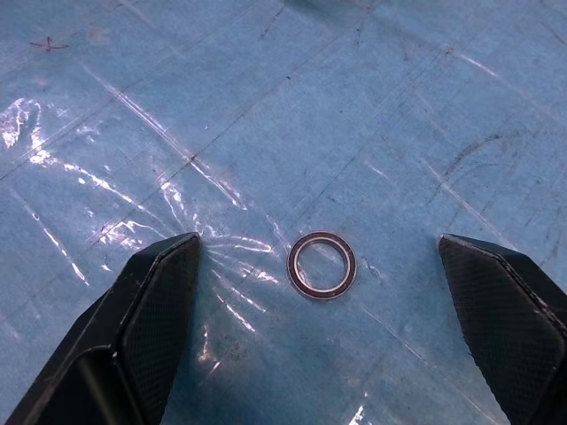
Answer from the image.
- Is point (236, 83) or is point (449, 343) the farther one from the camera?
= point (236, 83)
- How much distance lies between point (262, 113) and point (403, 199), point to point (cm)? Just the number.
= 5.6
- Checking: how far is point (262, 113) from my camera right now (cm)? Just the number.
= 12.2
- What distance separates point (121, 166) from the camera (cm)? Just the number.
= 11.2
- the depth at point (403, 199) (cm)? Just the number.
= 11.5
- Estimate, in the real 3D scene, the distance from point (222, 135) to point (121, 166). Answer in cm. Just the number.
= 3.4
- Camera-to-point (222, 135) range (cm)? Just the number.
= 11.8
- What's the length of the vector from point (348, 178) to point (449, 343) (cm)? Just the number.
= 5.7
